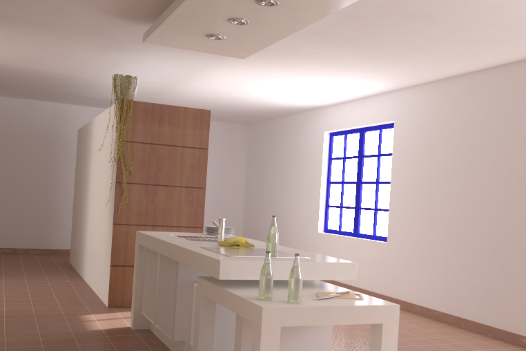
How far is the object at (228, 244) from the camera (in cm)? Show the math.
Edge pixels: (217, 243), (239, 244)
Physical size ≈ 14.4 cm
Size in the image = √((239 − 217)² + (244 − 243)²) = 22 px
Focal length ≈ 610 px
Distance = focal length × physical size / size in the image = 610 × 14.4 / 22 = 399.3 cm
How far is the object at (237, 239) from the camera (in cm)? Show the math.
Edge pixels: (225, 239), (247, 241)
Physical size ≈ 14.6 cm
Size in the image = √((247 − 225)² + (241 − 239)²) = 22 px
Distance = focal length × physical size / size in the image = 610 × 14.6 / 22 = 404.8 cm
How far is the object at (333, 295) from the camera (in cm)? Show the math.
Edge pixels: (316, 299), (350, 291)
Physical size ≈ 18.0 cm
Size in the image = √((350 − 316)² + (299 − 291)²) = 35 px
Distance = focal length × physical size / size in the image = 610 × 18.0 / 35 = 313.7 cm
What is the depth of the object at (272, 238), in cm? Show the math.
Edge pixels: (274, 215), (272, 256)
Physical size ≈ 23.8 cm
Size in the image = √((274 − 272)² + (256 − 215)²) = 41 px
Distance = focal length × physical size / size in the image = 610 × 23.8 / 41 = 354.1 cm
